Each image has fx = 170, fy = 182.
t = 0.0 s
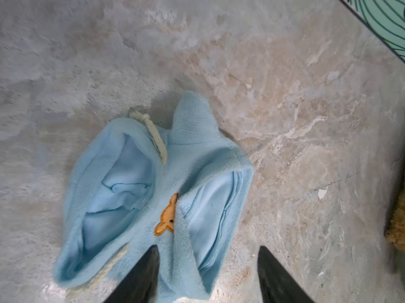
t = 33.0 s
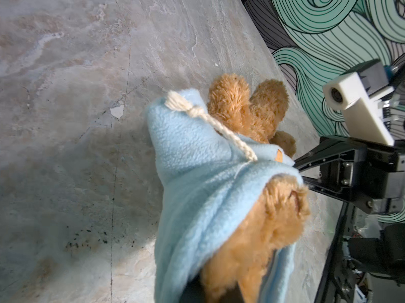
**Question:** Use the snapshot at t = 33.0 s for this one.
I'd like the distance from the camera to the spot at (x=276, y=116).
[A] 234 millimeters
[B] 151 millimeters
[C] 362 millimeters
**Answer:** A

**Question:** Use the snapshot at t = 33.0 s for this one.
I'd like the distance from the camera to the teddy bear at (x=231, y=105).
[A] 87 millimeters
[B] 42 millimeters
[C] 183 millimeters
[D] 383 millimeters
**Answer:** C

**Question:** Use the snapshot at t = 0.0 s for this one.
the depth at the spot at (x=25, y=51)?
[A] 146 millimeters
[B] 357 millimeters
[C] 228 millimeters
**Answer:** A

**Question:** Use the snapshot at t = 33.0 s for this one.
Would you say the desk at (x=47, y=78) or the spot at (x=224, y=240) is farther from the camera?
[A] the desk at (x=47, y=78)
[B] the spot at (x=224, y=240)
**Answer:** A

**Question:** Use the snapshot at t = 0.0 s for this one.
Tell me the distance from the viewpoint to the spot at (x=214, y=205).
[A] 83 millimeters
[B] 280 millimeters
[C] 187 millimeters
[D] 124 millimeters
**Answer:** C

